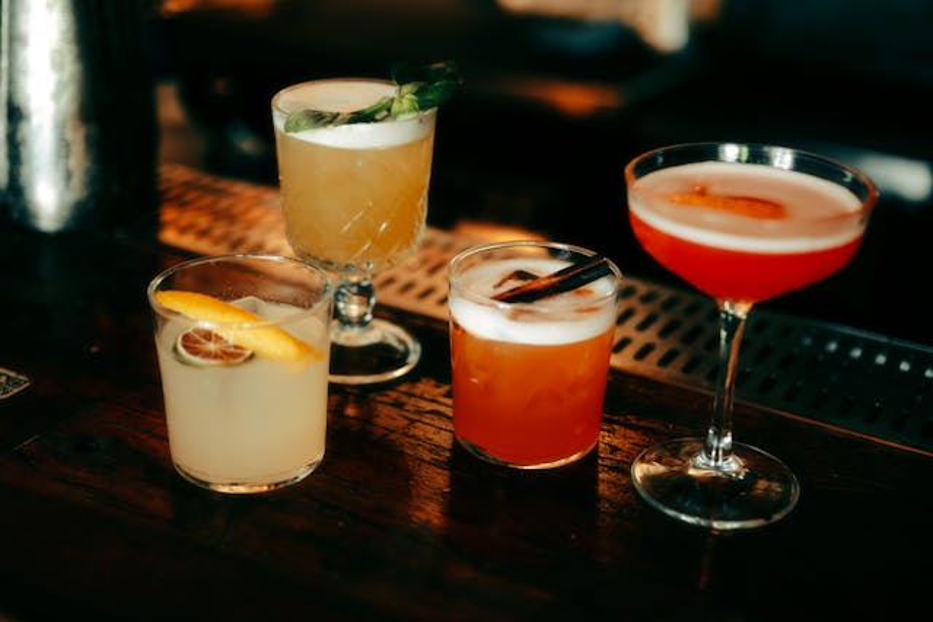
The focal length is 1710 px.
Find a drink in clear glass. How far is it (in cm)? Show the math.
Location: (356, 210)
Edges: (341, 79), (373, 382)
Apparent size = √((373 - 341)² + (382 - 79)²) = 305 px
Physical size ≈ 14.7 cm
Distance from the camera = focal length × physical size / apparent size = 1710 × 14.7 / 305 = 82.4 cm
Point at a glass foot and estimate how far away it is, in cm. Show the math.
Location: (713, 487)
Edges: (631, 474), (798, 497)
Apparent size = √((798 - 631)² + (497 - 474)²) = 169 px
Physical size ≈ 7.1 cm
Distance from the camera = focal length × physical size / apparent size = 1710 × 7.1 / 169 = 71.8 cm
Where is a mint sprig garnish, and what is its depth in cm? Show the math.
Location: (391, 105)
Edges: (286, 131), (459, 75)
Apparent size = √((459 - 286)² + (131 - 75)²) = 182 px
Physical size ≈ 8.4 cm
Distance from the camera = focal length × physical size / apparent size = 1710 × 8.4 / 182 = 78.9 cm
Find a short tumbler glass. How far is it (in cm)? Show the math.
Location: (244, 367)
Edges: (238, 257), (250, 490)
Apparent size = √((250 - 238)² + (490 - 257)²) = 233 px
Physical size ≈ 9.7 cm
Distance from the camera = focal length × physical size / apparent size = 1710 × 9.7 / 233 = 71.2 cm
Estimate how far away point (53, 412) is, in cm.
76.2
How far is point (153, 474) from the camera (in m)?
0.720
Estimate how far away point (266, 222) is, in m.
1.018
